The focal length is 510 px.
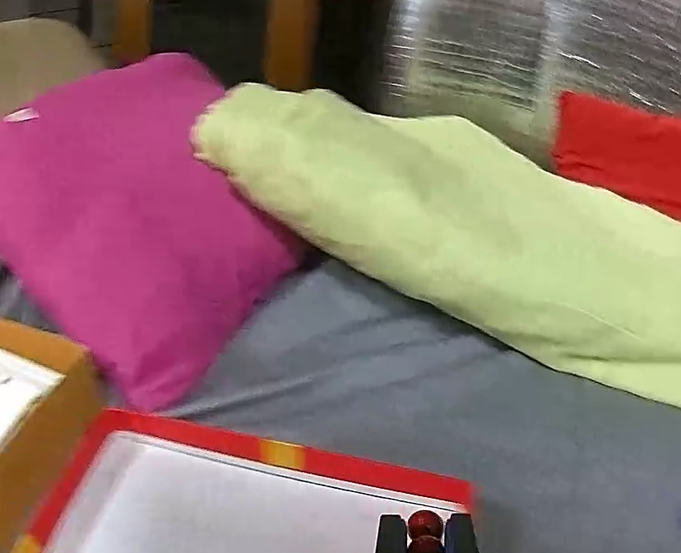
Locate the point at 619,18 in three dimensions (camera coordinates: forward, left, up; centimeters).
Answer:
(76.1, -48.1, 52.3)

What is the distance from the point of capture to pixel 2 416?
34.4 cm

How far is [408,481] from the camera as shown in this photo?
283 mm

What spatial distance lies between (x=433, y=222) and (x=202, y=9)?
0.69 meters

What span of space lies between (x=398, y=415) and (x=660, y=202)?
27.46 inches

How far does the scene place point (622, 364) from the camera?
0.41m

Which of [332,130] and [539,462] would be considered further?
[332,130]

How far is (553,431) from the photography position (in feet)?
1.19

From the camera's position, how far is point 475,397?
39.3 centimetres

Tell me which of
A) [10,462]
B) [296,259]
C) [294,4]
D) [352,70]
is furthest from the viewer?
[352,70]

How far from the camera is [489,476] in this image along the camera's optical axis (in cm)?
32.1

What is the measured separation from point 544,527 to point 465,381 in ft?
0.49

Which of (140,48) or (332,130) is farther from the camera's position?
(140,48)

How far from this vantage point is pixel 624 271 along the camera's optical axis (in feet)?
1.39

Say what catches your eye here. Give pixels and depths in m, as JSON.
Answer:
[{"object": "red box", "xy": [188, 436], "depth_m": 0.318}, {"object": "grey bedspread", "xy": [542, 453], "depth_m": 0.341}]

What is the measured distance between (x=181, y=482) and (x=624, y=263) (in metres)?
0.43

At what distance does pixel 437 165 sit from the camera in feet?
1.67

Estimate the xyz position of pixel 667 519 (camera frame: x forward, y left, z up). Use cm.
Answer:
(27.9, -23.8, -16.8)
